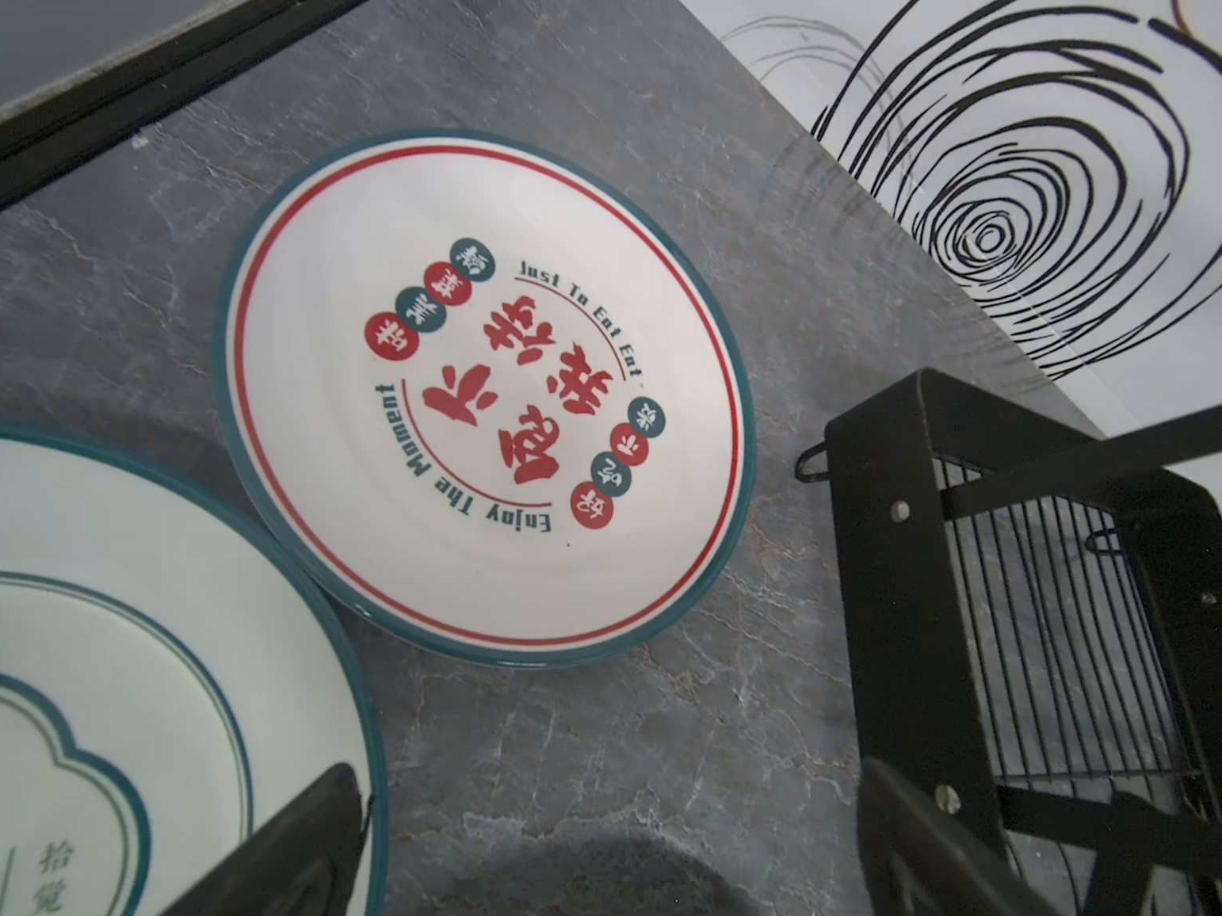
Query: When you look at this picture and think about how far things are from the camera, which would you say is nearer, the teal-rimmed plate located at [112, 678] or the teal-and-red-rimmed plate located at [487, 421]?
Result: The teal-rimmed plate
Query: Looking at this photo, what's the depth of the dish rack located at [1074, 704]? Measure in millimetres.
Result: 320 mm
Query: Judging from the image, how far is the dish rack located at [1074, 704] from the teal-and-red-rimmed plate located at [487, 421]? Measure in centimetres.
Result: 37.7 cm
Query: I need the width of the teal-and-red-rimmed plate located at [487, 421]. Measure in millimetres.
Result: 200 mm
